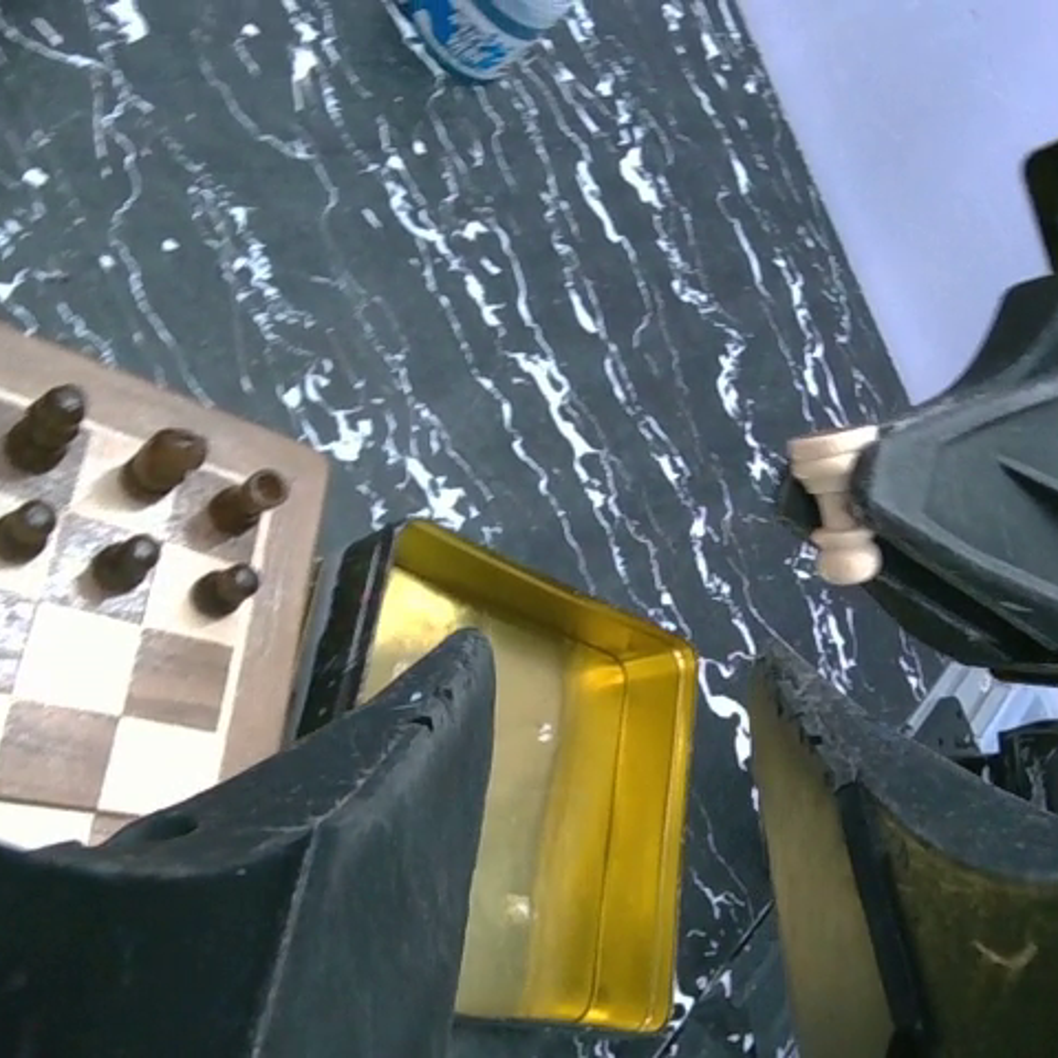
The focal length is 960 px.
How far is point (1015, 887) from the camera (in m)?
0.048
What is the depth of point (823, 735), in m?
0.099
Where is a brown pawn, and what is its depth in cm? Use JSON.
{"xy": [243, 501], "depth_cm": 32.1}
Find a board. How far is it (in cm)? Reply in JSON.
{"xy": [5, 699], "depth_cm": 27.5}
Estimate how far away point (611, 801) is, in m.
0.456
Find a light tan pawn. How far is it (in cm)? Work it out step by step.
Position in the image: (823, 452)
Edge pixels: (832, 431), (835, 585)
Size in the image = √((835 − 832)² + (585 − 431)²) = 154 px
True size ≈ 2.8 cm
Depth = focal length × true size / size in the image = 960 × 2.8 / 154 = 17.5 cm
